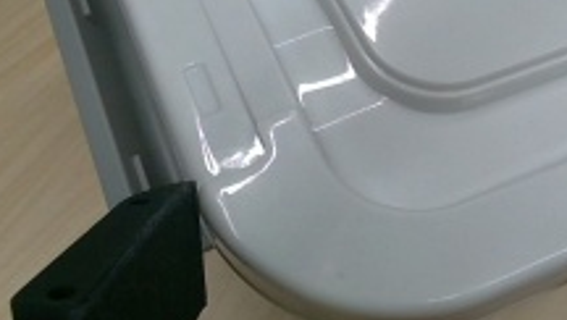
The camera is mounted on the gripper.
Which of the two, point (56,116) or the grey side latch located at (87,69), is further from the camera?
point (56,116)
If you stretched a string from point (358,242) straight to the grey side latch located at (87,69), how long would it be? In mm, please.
70 mm
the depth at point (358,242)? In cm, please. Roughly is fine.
10 cm
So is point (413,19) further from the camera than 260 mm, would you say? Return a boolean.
false
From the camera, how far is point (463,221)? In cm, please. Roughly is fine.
10 cm
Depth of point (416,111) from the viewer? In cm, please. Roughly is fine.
12 cm
